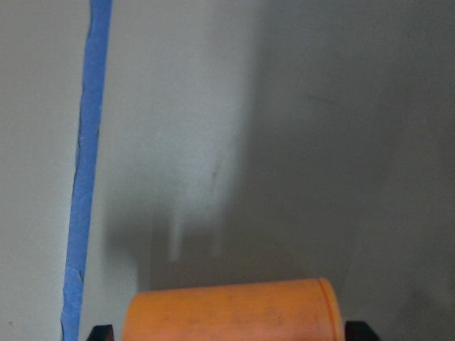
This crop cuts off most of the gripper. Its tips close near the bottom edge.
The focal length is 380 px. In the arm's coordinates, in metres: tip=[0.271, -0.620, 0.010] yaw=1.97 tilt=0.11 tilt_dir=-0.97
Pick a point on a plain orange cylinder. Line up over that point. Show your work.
Plain orange cylinder: pixel (271, 335)
Going straight down, the gripper lands at: (226, 332)
Error right in the picture ≈ 0.017 m
Error up in the picture ≈ 0.010 m
Picture right, in the arm's axes = (cos(yaw), sin(yaw)) = (cos(1.97), sin(1.97)) = (-0.389, 0.921)
Picture up, in the arm's axes = (-sin(yaw), cos(yaw)) = (-0.921, -0.389)
Move = error right × picture right + error up × picture up = 0.017 × (-0.389, 0.921) + 0.010 × (-0.921, -0.389) = (-0.016, 0.012) m
Target = tip + move = (0.271, -0.620) + (-0.016, 0.012) = (0.255, -0.608) m
Distance to move = √((-0.016)² + 0.012²) = 0.02000 m
Already lined up (within 0.02 m)? 0.02000 ≥ 0.02, so no
